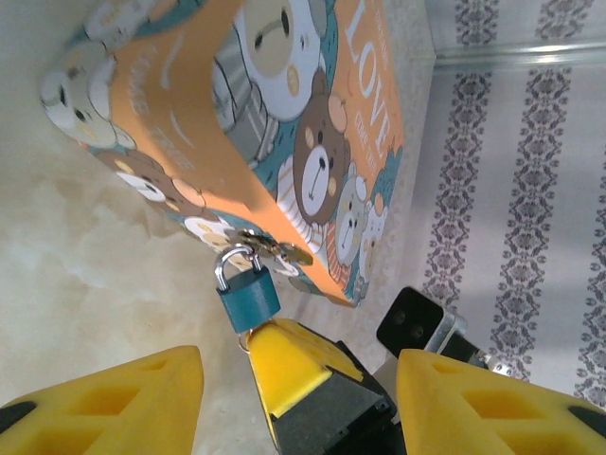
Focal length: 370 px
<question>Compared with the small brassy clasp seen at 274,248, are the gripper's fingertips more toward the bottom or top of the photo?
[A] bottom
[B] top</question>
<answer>A</answer>
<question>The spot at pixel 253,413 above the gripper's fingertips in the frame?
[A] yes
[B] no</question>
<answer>B</answer>
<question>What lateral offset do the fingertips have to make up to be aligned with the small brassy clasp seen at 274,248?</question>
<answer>0.011 metres left.</answer>
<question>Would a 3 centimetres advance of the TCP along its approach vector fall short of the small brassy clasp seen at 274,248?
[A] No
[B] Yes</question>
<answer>B</answer>
